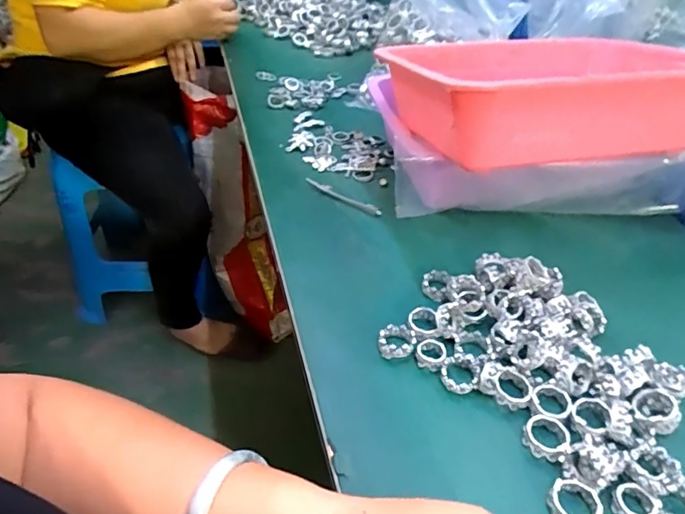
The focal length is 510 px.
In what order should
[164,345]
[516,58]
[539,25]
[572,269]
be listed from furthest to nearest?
[164,345] > [539,25] > [516,58] > [572,269]

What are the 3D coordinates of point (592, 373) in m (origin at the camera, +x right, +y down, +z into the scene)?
(0.181, 0.084, 0.364)

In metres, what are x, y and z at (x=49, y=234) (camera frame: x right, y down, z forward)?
(-0.861, -0.067, 1.507)

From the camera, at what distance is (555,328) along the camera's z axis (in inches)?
15.34

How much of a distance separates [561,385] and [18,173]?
1858 mm

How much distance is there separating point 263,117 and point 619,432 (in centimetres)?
56.6

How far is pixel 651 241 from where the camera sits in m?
0.516

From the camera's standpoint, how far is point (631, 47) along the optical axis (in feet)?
1.880

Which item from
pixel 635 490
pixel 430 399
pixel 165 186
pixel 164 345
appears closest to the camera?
pixel 635 490

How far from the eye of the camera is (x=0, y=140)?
152.0cm

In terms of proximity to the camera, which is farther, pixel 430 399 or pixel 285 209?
pixel 285 209

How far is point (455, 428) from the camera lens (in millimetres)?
346

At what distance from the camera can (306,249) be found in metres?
0.501

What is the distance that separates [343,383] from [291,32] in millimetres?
788

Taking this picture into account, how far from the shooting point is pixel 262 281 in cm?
129.7

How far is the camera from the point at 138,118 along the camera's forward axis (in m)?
0.955

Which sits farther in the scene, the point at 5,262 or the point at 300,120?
the point at 5,262

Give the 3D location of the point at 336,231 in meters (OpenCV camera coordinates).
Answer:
(-0.006, -0.027, 0.520)

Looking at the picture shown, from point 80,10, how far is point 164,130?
0.769 ft

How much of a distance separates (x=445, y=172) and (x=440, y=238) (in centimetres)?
6.7

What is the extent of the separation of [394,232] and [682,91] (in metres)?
0.277

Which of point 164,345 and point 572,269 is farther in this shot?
point 164,345

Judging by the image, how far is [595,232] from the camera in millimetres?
524
